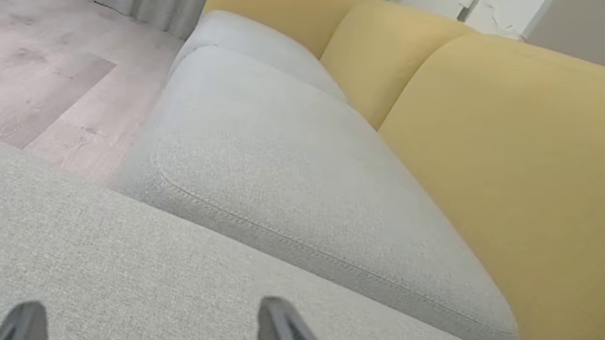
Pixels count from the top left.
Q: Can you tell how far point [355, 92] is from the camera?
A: 2.035m
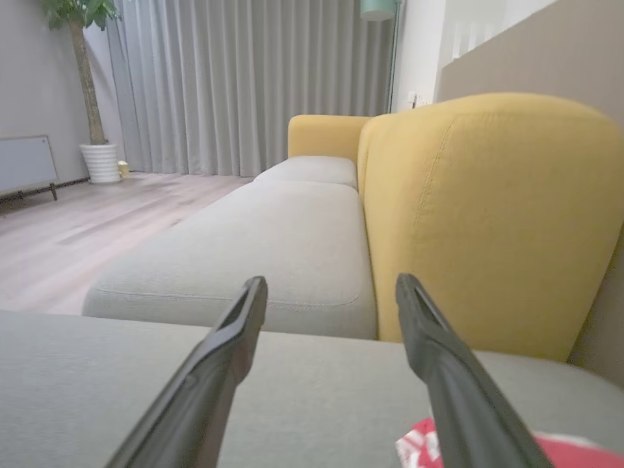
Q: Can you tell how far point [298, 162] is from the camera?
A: 2.236m
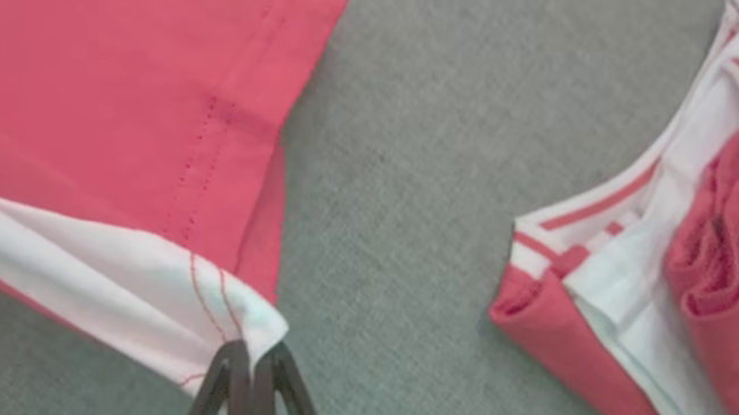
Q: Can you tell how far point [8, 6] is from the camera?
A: 0.148m
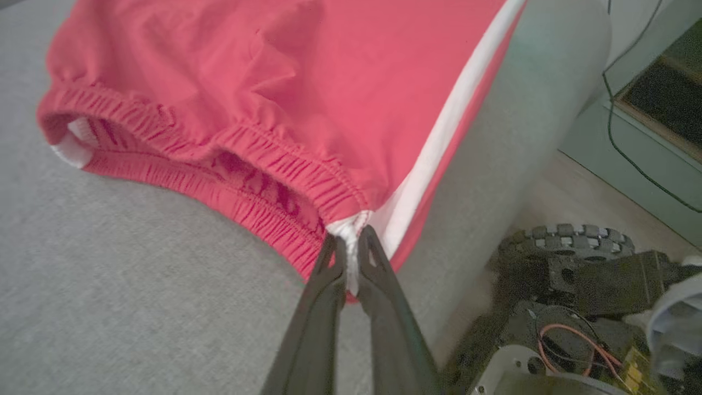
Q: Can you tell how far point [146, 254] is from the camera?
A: 0.141m
